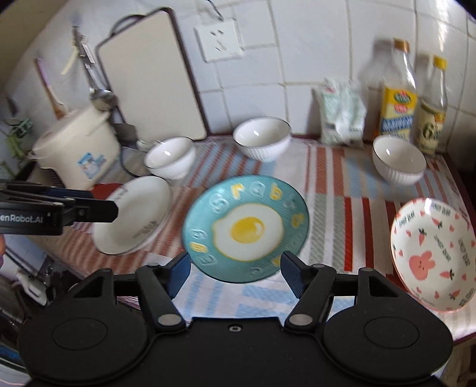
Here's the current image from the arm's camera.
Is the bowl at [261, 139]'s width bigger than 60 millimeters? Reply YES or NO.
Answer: YES.
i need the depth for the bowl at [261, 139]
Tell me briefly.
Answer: Measured from the camera, the bowl at [261, 139] is 47.3 centimeters away.
